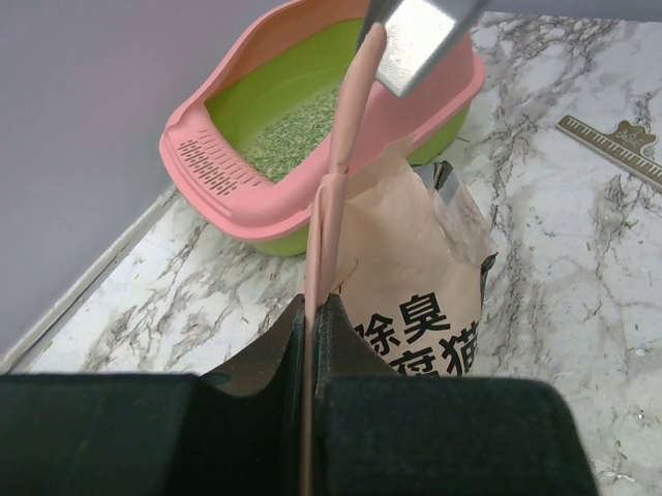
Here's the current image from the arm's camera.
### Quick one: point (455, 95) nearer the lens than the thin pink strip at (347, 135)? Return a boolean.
False

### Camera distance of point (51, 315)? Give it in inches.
19.7 inches

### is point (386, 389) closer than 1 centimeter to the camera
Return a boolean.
False

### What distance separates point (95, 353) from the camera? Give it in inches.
17.8 inches

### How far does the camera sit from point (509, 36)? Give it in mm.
603 millimeters

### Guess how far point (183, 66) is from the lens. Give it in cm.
55.2 centimeters

